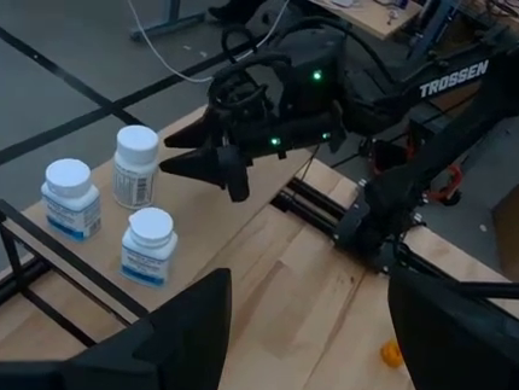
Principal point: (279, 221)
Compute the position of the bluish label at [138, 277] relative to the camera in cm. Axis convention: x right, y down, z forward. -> (-14.7, 5.8, 40.7)
